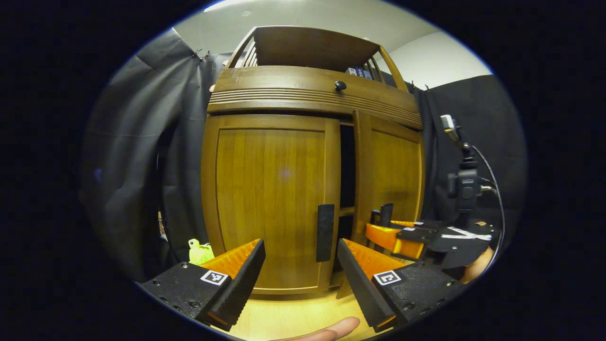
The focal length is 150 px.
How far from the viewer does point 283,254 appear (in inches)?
10.71

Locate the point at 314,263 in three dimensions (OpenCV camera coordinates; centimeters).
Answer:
(2.6, 23.3, 28.3)

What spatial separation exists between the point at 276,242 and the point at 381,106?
0.423m

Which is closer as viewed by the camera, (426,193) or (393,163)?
(393,163)

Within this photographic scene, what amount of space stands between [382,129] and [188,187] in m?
0.774

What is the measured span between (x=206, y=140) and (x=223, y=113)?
0.072 m

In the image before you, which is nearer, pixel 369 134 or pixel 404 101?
pixel 369 134

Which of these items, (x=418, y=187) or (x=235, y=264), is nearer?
(x=235, y=264)

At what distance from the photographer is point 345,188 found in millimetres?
304

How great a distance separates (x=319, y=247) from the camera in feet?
0.854

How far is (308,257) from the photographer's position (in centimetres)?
28.1

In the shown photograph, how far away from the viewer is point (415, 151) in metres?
0.310

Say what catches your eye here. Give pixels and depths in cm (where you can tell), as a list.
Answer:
- stand (466,184)
- flat black handle (325,232): 26.0 cm
- black knob (340,85): 26.8 cm
- wooden shoe cabinet (284,94): 26.6 cm

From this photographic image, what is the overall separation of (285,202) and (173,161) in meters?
0.588

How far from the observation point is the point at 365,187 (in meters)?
0.247

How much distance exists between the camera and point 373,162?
254 mm

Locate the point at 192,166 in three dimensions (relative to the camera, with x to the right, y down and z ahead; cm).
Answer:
(-50.1, -3.3, 55.8)

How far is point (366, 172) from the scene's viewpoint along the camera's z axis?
24.8cm
